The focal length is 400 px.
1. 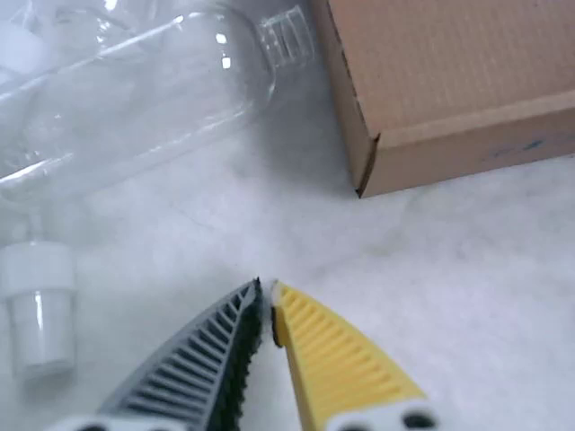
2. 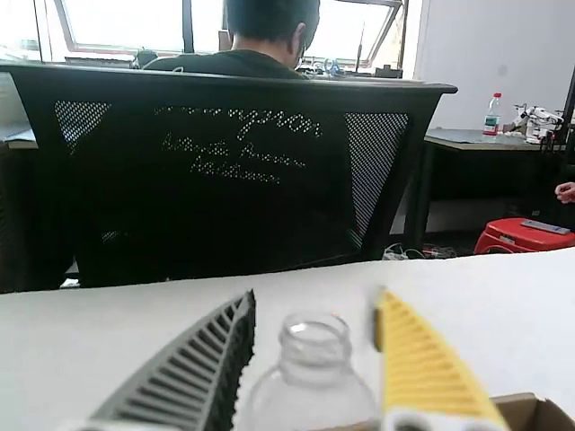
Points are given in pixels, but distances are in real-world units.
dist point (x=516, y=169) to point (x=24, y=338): 2.483 m
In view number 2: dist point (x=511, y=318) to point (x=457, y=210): 2.197 m
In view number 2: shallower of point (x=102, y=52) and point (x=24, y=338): Point (x=24, y=338)
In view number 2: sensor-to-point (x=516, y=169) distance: 2.270 m
